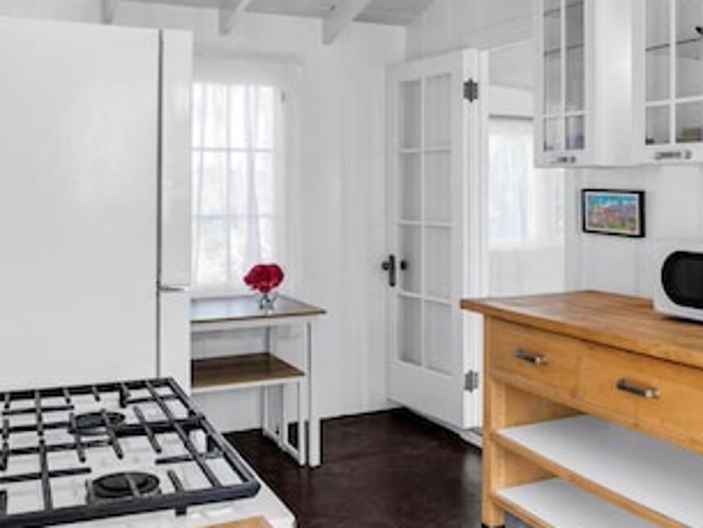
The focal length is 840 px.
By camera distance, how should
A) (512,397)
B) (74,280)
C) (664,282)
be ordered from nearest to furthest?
(74,280)
(664,282)
(512,397)

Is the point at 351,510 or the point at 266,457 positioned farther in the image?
the point at 266,457

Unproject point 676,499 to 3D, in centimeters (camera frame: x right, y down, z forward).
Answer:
(92, 66, 237)

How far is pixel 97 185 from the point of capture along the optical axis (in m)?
2.10

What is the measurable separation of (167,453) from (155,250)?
761 millimetres

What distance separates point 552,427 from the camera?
3034mm

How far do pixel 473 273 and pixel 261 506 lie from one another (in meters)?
3.17

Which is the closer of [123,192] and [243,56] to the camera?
[123,192]

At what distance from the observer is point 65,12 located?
4.16m

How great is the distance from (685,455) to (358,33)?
3.10 meters

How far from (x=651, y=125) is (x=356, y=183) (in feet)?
8.00

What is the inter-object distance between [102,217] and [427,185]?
273cm

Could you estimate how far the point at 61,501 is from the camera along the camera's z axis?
1305mm

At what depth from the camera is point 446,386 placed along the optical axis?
14.8ft

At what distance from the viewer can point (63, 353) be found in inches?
82.0

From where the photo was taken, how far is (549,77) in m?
3.14

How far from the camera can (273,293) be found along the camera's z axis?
450 centimetres

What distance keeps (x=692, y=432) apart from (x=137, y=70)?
1692mm

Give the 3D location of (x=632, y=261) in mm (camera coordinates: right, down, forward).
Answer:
(1079, -10, 3173)

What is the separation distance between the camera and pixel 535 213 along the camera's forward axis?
6.31 m

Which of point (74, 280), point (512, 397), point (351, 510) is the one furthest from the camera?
point (351, 510)

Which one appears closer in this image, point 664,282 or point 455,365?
point 664,282

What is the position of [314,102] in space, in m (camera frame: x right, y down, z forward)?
(-0.21, -0.93, 4.81)
